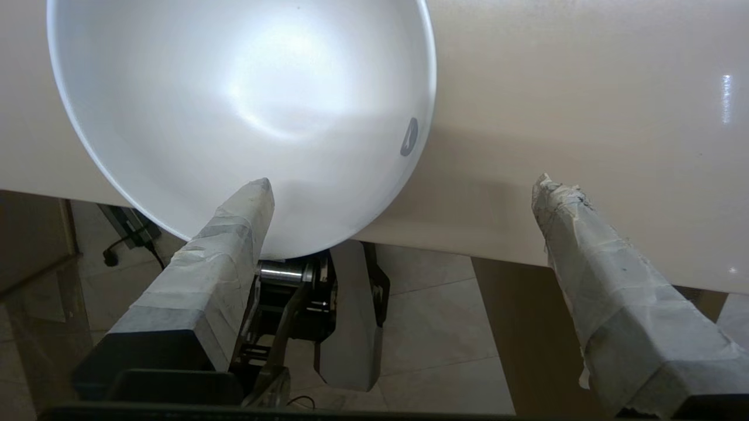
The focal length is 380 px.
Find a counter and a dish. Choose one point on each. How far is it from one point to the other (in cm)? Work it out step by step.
Counter: pixel (556, 88), depth ≈ 16.1 cm
Dish: pixel (245, 110), depth ≈ 15.8 cm
Offset in the image plane ≈ 13.3 cm
Depth offset = 16.1 - 15.8 = 0.3 cm
Straight-line distance = √(offset in the image plane² + depth offset²) = √(13.3² + 0.3²) = 13.3 cm
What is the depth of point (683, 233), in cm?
18.0
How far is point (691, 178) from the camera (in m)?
0.171
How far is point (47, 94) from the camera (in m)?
0.178
